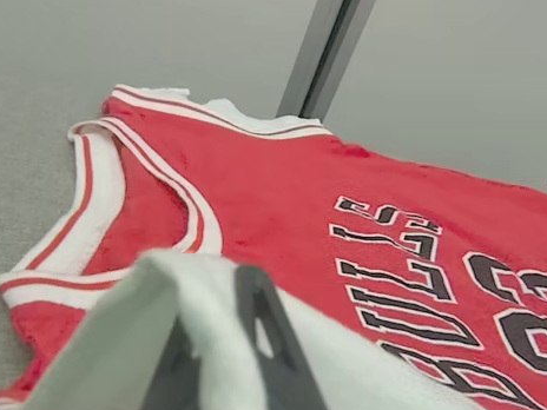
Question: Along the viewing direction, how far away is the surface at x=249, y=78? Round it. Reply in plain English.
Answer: The estimated depth of the surface at x=249, y=78 from the camera is 71 cm.

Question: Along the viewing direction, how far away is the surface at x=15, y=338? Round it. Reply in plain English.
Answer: The estimated depth of the surface at x=15, y=338 from the camera is 19 cm.

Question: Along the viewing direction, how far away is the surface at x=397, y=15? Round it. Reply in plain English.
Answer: The estimated depth of the surface at x=397, y=15 from the camera is 70 cm.

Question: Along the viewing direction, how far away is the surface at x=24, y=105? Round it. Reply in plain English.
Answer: The estimated depth of the surface at x=24, y=105 from the camera is 35 cm.

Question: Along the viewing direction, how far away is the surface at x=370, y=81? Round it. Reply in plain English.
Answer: The estimated depth of the surface at x=370, y=81 from the camera is 74 cm.

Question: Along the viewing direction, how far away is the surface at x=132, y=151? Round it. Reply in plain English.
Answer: The estimated depth of the surface at x=132, y=151 from the camera is 31 cm.

